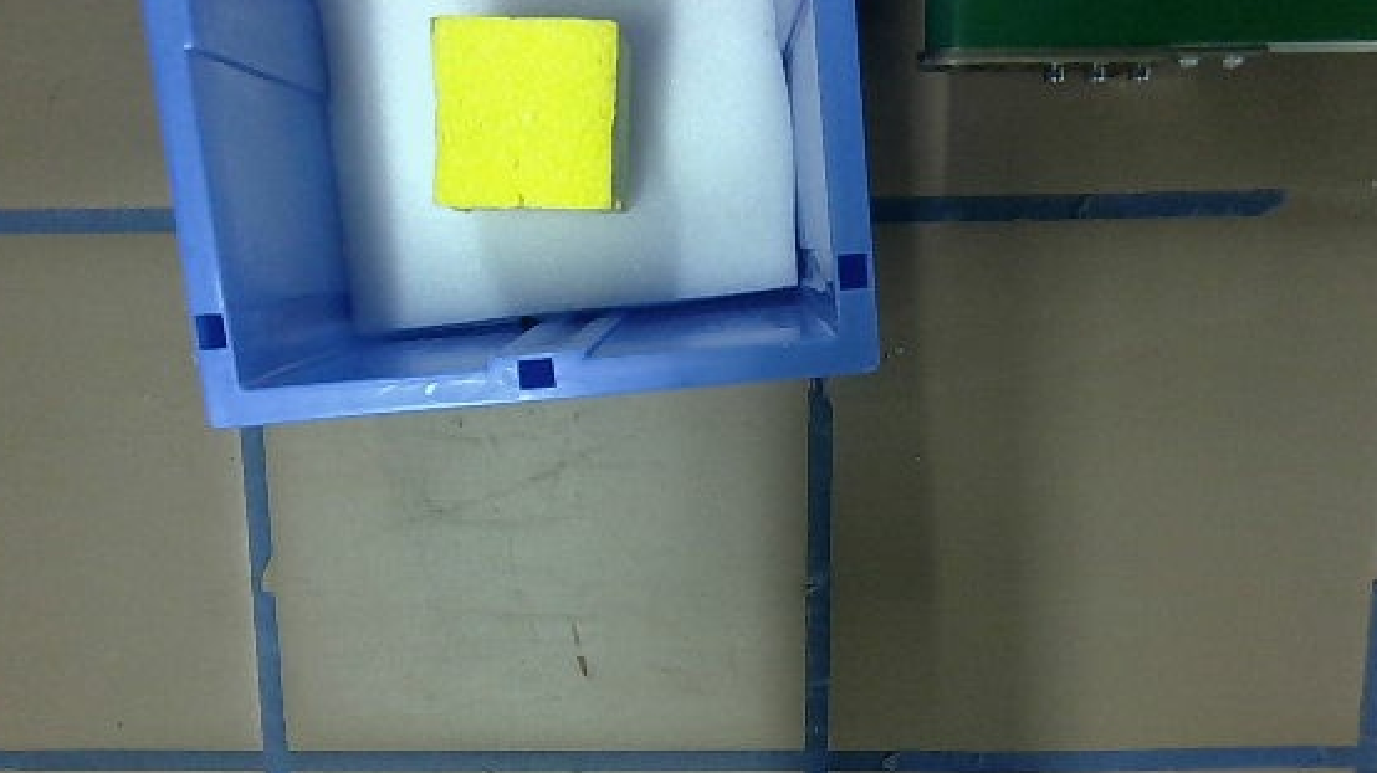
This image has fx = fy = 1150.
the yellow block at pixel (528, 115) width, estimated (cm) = 6.2
